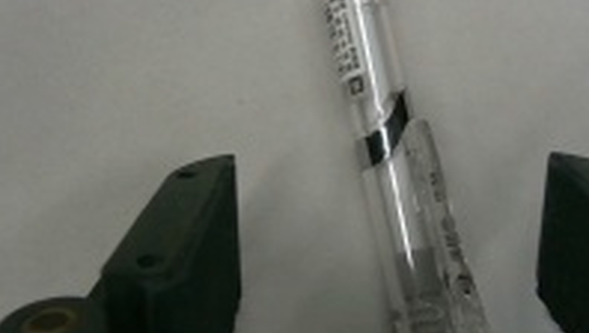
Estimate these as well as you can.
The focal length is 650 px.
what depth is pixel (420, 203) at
Maybe 0.11 m.
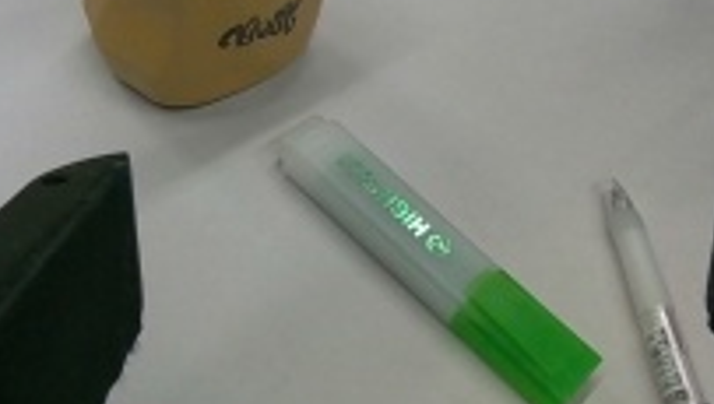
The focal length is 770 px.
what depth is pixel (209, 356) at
Maybe 0.22 m.
